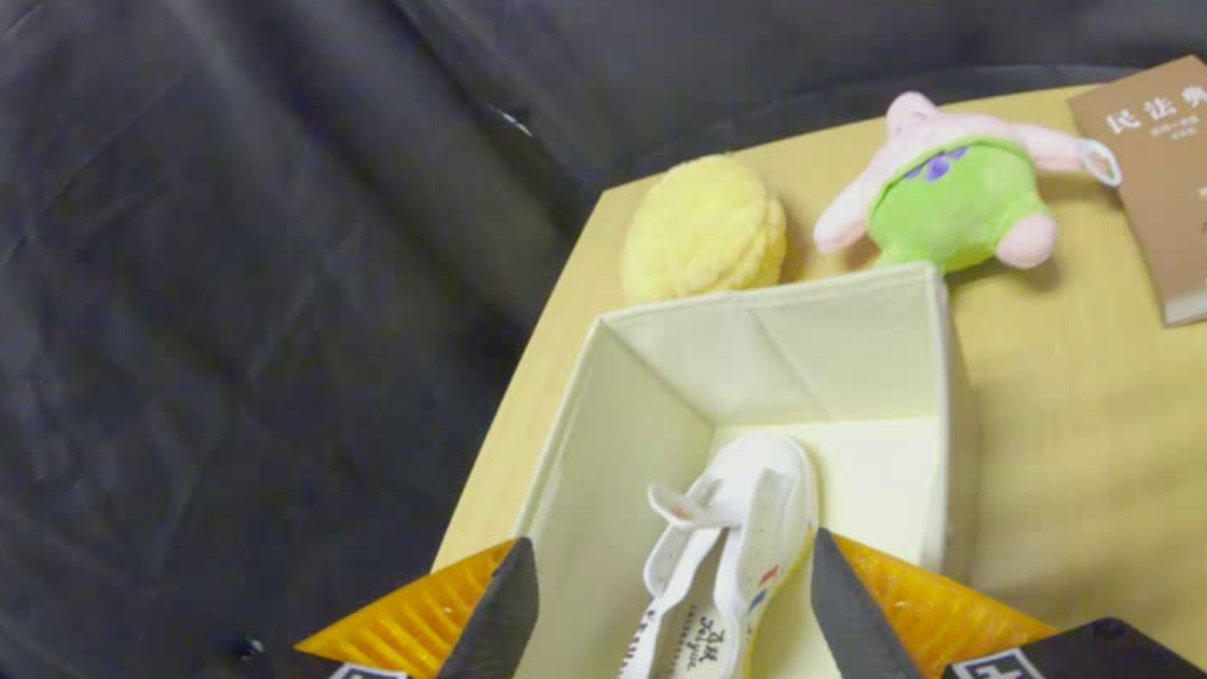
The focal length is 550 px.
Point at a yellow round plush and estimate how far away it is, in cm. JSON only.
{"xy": [703, 229], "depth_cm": 46.4}
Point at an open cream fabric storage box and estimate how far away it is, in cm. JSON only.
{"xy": [766, 359], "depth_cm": 30.9}
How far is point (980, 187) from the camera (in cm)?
31.3
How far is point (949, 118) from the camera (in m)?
0.35
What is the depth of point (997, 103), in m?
0.48
